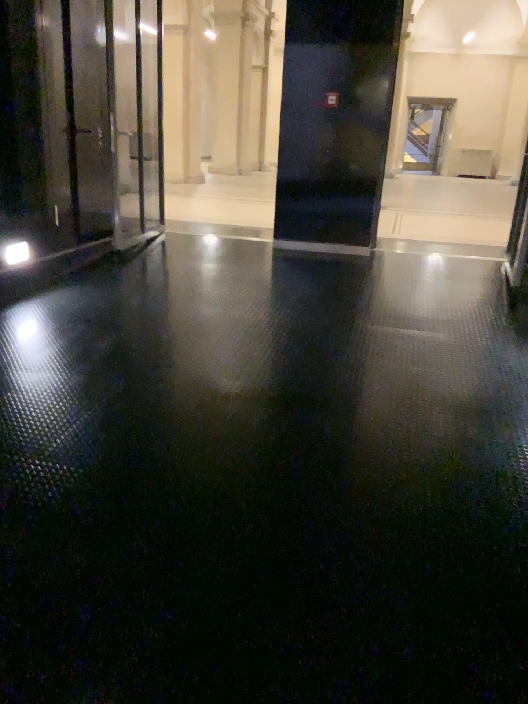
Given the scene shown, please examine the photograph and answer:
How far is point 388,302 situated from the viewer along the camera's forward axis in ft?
15.3

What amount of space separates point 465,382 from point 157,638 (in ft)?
7.64

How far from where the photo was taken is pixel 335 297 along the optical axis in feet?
15.4

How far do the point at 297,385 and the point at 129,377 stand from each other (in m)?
0.94

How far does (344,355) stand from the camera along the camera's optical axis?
144 inches

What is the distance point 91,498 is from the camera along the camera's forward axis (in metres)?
2.29

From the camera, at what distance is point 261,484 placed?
95.1 inches

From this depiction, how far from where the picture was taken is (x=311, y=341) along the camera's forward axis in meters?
3.84

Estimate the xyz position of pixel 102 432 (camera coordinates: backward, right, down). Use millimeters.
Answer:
(-2727, -751, 408)

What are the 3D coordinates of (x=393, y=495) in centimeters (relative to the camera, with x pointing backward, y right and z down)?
(-237, 53, 61)

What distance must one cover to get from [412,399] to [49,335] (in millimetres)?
2339

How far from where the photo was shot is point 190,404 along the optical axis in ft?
9.92

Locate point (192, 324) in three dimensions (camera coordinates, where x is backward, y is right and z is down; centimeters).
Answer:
(-406, -49, -14)

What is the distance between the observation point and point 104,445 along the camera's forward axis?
8.61ft

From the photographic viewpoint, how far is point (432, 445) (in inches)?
108
